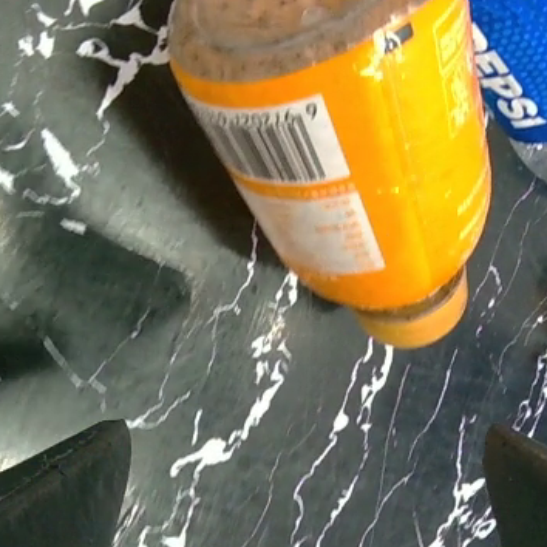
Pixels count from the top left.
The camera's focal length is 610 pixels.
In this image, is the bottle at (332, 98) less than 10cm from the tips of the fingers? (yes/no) Yes.
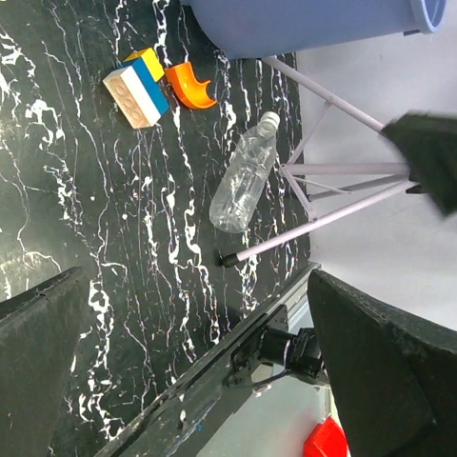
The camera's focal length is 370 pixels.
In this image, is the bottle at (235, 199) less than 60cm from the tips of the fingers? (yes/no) Yes.
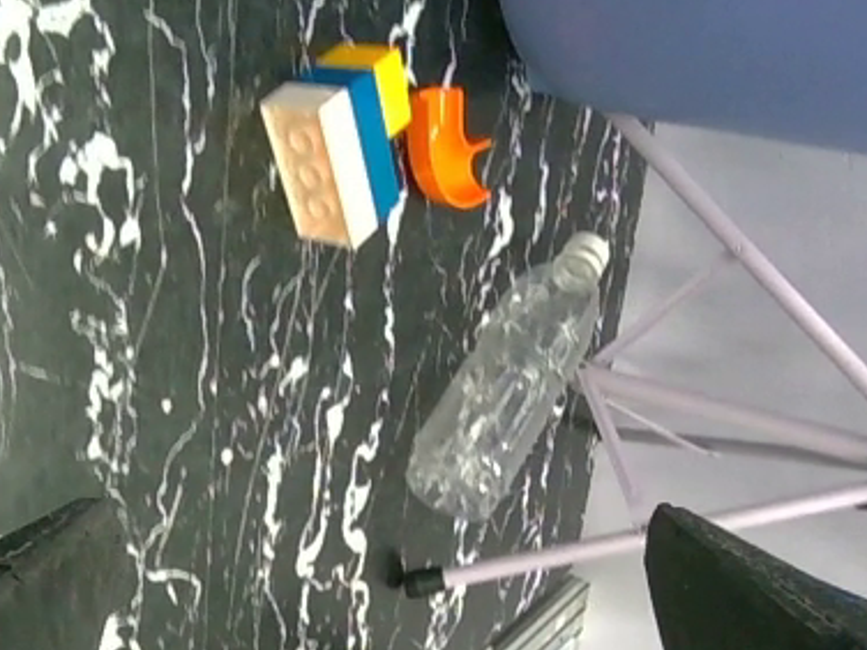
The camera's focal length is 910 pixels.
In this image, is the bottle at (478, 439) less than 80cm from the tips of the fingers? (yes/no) Yes.
